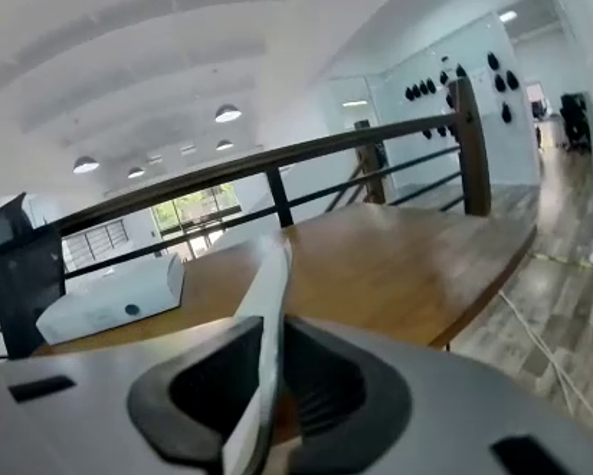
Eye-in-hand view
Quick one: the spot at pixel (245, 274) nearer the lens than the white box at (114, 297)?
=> Nope.
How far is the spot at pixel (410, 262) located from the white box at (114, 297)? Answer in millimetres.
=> 528mm.
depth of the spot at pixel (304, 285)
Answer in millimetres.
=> 368mm.
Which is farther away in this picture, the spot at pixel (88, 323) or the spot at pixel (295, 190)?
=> The spot at pixel (295, 190).
